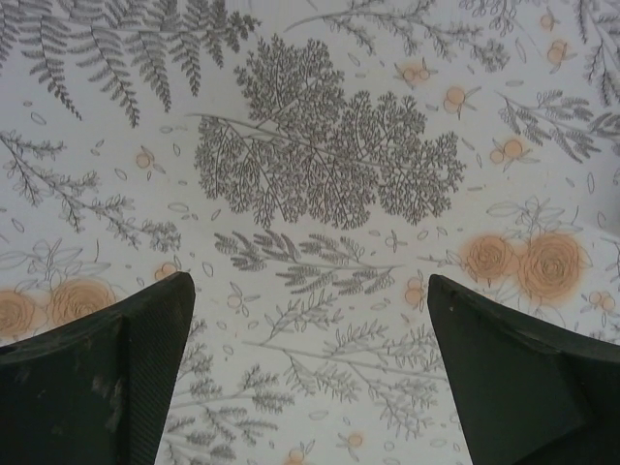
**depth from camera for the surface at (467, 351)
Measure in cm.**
11.5 cm

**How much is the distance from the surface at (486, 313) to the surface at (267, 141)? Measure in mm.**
152 mm

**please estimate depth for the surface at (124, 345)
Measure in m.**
0.090 m

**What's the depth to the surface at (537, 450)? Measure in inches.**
3.2 in

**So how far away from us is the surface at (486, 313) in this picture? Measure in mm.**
104 mm

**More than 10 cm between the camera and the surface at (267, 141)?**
yes

